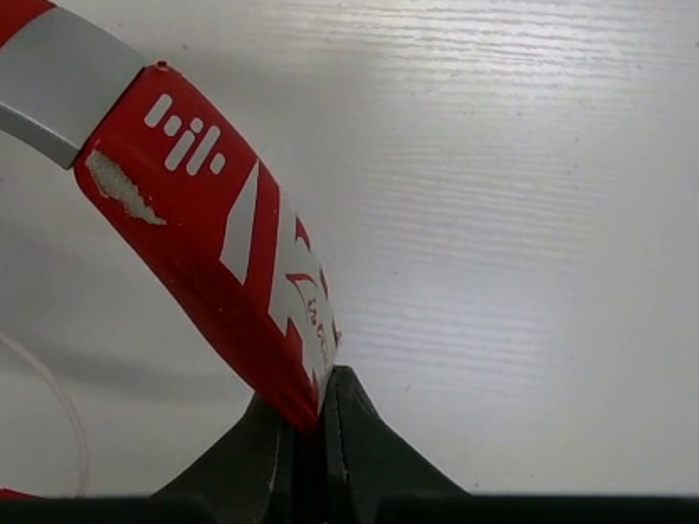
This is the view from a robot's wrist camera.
Which of the headband @ (214, 212) and the point at (303, 66) is the camera farther from?
The point at (303, 66)
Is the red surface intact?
No, it has a worn patch where the red has come off.
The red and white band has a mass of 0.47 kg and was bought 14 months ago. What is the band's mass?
The band's mass is 0.47 kg.
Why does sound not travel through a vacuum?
Sound needs a material to carry its vibrations, and a vacuum has none.
Quick one: depth of the point at (674, 385), in inches?
12.7 inches
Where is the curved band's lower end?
Between the dark gripper fingers
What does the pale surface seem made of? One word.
Wood
Based on this photo, what's the distance between the point at (158, 232) and the headband @ (214, 212), in inches?
0.3 inches
